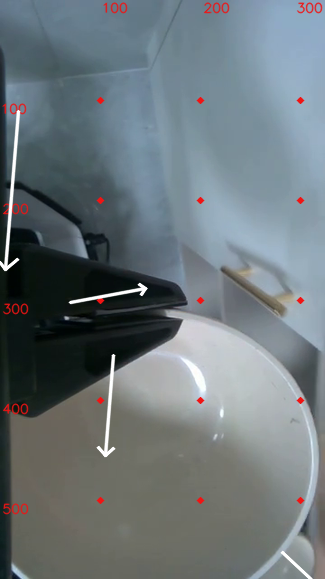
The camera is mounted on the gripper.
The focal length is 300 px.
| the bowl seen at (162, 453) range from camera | 17.9 cm. |
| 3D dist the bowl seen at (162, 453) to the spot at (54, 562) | 7.2 cm. |
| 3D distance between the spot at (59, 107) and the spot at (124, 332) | 88.2 cm. |
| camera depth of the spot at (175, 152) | 60.5 cm. |
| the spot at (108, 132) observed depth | 81.0 cm. |
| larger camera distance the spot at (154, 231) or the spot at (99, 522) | The spot at (154, 231). |
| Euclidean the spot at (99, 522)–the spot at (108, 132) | 86.4 cm. |
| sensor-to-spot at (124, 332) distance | 9.3 cm. |
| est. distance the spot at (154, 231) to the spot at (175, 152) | 33.8 cm. |
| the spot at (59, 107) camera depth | 77.7 cm. |
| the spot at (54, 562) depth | 13.9 cm. |
